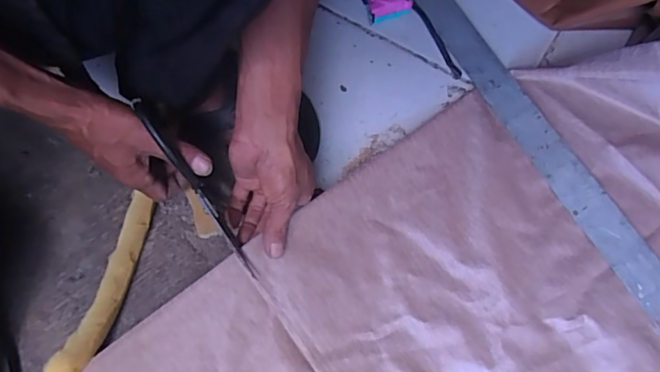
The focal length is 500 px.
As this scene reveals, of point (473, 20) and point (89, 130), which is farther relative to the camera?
point (473, 20)

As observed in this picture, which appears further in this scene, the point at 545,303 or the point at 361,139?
the point at 361,139

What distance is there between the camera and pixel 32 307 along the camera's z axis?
528 millimetres

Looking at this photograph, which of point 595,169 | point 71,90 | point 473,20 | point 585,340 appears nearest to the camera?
point 71,90

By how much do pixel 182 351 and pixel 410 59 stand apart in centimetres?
42.4

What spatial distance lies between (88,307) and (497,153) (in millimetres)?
472

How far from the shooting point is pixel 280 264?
508mm

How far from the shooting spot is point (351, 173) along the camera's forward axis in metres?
0.546

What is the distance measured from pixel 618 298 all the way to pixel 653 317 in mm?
36

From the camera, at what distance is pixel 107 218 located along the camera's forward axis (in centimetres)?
56.7

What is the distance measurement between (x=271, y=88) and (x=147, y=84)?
0.123m

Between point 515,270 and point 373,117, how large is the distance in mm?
234

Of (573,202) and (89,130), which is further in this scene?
(573,202)

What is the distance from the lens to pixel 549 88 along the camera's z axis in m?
0.598

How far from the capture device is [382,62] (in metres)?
0.617

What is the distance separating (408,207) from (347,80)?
0.180 m

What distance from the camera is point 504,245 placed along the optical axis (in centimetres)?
52.3

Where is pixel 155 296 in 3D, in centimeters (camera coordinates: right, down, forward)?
(-18.4, 11.7, 53.5)

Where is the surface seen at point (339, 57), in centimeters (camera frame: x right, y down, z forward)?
(1.2, -16.2, 62.5)

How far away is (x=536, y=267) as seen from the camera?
0.517 meters

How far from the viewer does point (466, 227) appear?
0.535 m

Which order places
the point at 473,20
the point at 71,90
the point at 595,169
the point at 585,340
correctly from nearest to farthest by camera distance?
the point at 71,90, the point at 585,340, the point at 595,169, the point at 473,20

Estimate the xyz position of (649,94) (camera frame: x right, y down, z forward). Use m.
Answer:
(0.364, -0.104, 0.552)
